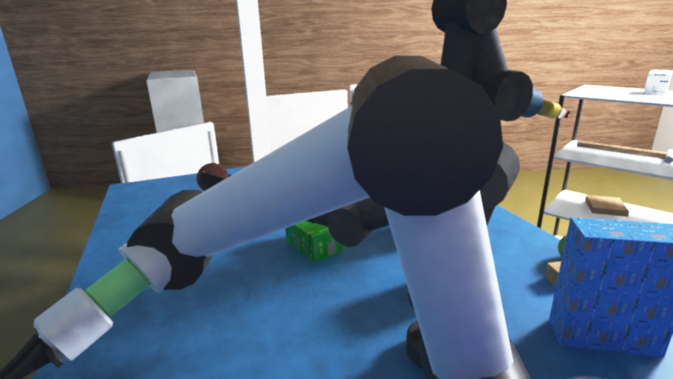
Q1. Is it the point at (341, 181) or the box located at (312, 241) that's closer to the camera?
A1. The point at (341, 181) is nearer.

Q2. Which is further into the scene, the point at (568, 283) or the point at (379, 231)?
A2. The point at (379, 231) is farther.

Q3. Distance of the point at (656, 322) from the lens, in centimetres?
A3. The depth is 61.5cm.

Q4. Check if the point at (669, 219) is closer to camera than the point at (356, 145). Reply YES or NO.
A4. NO

